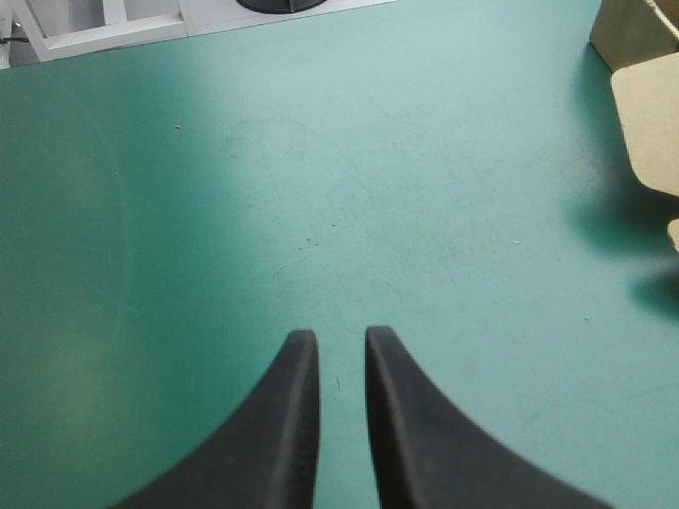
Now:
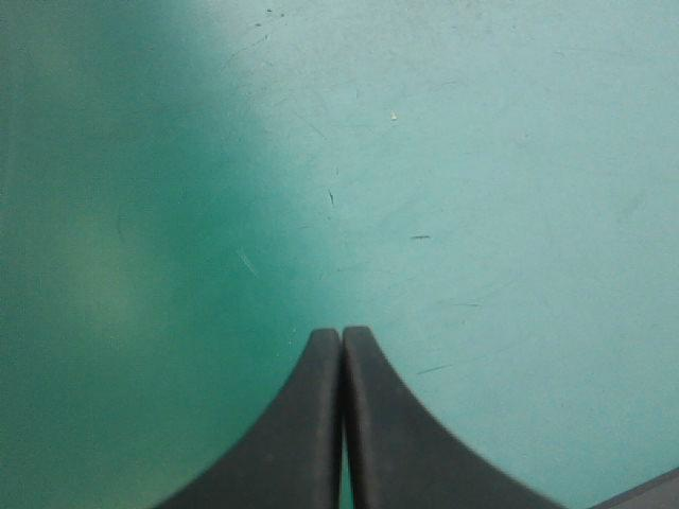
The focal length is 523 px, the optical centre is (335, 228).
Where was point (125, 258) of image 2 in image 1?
[192, 414]
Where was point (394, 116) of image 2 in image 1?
hidden
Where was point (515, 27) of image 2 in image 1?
[461, 287]
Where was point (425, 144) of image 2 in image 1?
hidden
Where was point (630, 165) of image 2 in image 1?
[522, 395]
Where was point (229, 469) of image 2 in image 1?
on the gripper
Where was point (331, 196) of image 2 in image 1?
[333, 388]
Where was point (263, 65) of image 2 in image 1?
[298, 287]
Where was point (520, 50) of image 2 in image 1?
[462, 304]
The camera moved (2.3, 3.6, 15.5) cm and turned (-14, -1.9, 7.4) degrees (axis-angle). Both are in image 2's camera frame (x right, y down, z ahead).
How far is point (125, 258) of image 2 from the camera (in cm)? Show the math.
Same point in image 1: (192, 414)
Lens distortion: small
With the camera's turn undone = (192, 414) rotated by (14, 1.9, -7.4) degrees = (234, 293)
Shift in x = 234 − 125 = 109 px
Pixels from centre = 234 − 335 = -101 px
Depth = (focal length × move right − pixels from centre × move ahead) ÷ shift = (523 × 2.3 − (-101) × 15.5) ÷ 109 = (1202.9 − (-1565.5)) ÷ 109 = 2768.4 ÷ 109 = 25.4 cm
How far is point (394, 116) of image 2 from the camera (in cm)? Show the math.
Same point in image 1: hidden, so can't triangulate
Depth ≈ 27.2 cm
